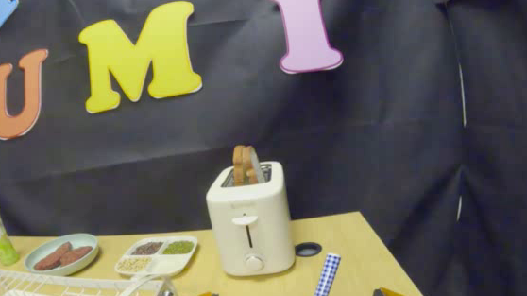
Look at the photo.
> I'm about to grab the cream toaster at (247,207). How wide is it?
Maybe 12cm.
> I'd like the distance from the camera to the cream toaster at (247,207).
Roughly 45cm from the viewpoint.
